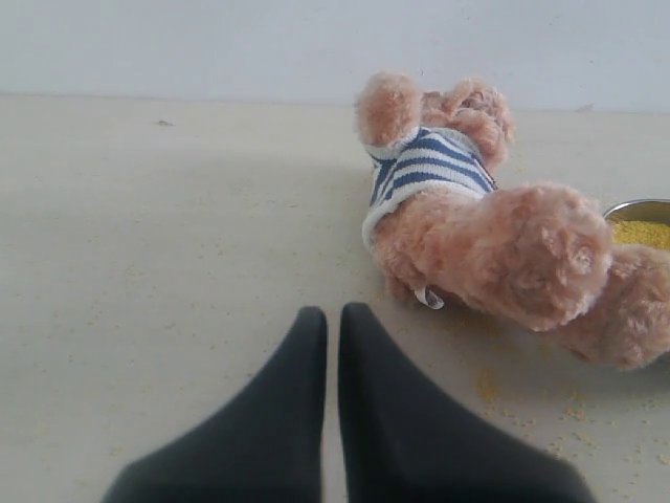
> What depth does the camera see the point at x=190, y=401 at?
30.2 cm.
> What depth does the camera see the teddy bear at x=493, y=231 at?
24.9 cm.
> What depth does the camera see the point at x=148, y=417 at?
29.3 cm.
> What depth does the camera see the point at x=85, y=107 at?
64.5 cm.
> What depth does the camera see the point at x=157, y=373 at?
31.7 cm.
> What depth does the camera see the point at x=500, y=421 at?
29.7 cm.
